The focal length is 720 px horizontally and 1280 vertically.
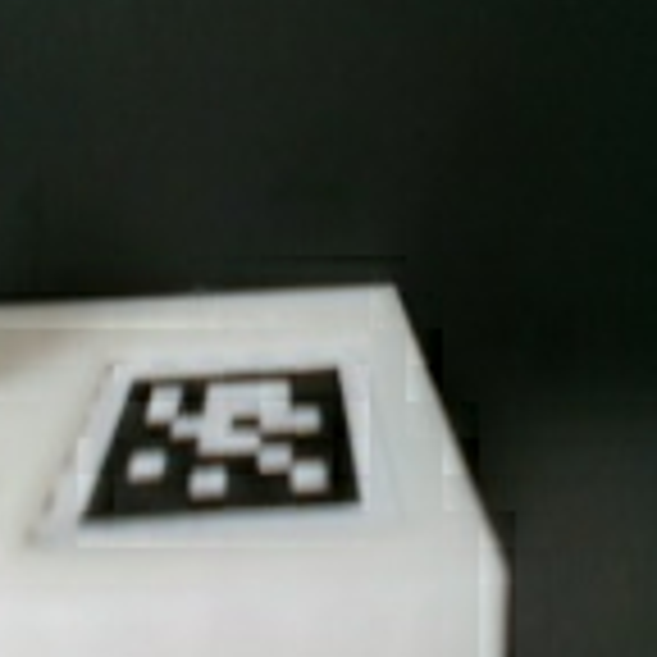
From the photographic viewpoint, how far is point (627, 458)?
3.72 inches

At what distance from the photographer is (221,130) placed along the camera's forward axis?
86 millimetres

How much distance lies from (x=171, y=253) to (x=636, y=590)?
2.59 inches

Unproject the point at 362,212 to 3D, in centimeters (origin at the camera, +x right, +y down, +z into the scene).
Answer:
(0.4, -0.8, 8.9)

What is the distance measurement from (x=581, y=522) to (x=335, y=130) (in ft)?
0.143

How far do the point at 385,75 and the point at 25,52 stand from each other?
0.141ft

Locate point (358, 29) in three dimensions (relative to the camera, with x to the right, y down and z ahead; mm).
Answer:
(3, -20, 84)

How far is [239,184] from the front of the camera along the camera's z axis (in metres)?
0.088

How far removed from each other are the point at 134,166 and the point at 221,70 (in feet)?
0.042

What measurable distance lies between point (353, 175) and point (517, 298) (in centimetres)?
2.3

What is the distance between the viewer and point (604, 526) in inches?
3.77

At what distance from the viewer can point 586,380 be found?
0.306ft

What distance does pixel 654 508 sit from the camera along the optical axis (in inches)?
3.75

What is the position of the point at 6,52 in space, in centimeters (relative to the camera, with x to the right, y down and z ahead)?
(-3.8, -1.9, 8.5)

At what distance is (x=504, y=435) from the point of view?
3.72 inches

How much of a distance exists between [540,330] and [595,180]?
0.012 meters

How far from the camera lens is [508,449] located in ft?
0.311

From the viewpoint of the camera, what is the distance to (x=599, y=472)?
9.5 cm
